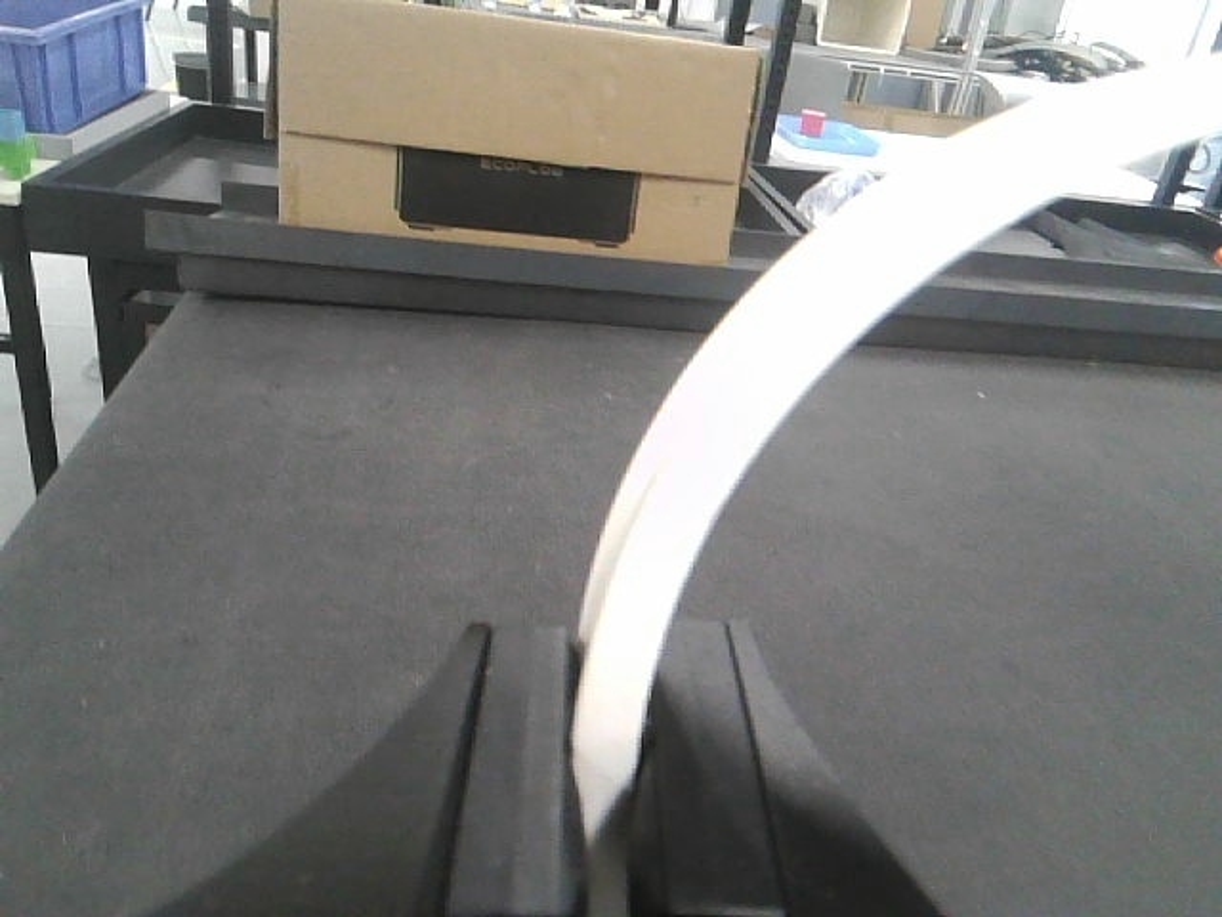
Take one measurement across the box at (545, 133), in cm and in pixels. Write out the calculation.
True size ≈ 44.8 cm
Edges: (277, 105), (746, 154)
Size in pixels = √((746 - 277)² + (154 - 105)²) = 472 px
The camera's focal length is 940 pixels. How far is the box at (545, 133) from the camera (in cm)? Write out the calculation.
Depth = focal length × true size / size in pixels = 940 × 44.8 / 472 = 89.2 cm
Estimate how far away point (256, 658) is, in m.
0.52
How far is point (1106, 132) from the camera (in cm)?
8.3
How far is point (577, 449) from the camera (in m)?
0.76
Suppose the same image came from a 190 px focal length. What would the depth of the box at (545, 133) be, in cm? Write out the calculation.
Depth = focal length × true size / size in pixels = 190 × 44.8 / 472 = 18.0 cm
